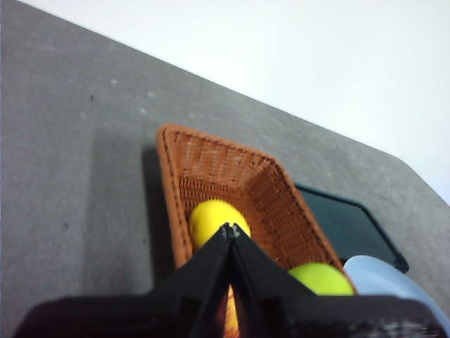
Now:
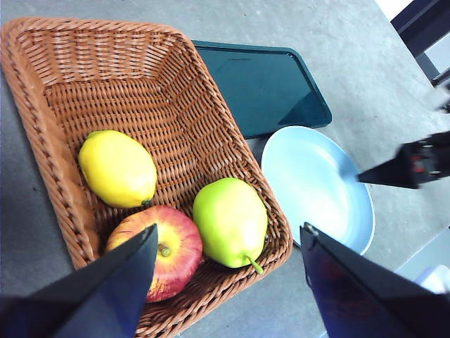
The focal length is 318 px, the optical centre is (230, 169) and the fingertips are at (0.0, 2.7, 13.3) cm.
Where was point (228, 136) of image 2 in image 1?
[311, 236]
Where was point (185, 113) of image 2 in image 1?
[270, 217]
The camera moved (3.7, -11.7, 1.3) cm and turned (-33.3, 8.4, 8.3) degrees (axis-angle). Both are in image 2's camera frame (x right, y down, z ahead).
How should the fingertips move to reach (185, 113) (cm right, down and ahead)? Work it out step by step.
Match in image 1: (270, 217)
Lens distortion: small
With the camera's turn undone = (270, 217) rotated by (33.3, -8.4, -8.3) degrees = (216, 20)
Disparity in y = 20 - 113 = -93 px
Pixels from centre = 20 - 169 = -149 px
Depth = (focal length * move down - pixels from centre * move ahead) / disparity = (318 * (-11.7) - (-149) * 1.3) / (-93) = (-3720.6 - (-193.7)) / (-93) = -3526.9 / (-93) = 37.9 cm
Right of the camera = (x - centre x) * depth / focal length = (185 - 230) * 37.9 / 318 = -5.4 cm
Down from the camera = (y - centre y) * depth / focal length = (113 - 169) * 37.9 / 318 = -6.7 cm
From the fingertips = (right, down, depth) - fingertips = (-5.4, -6.7, 37.9) - (0.0, 2.7, 13.3) = (-5.4, -9.4, 24.6) cm
Between the fingers? no
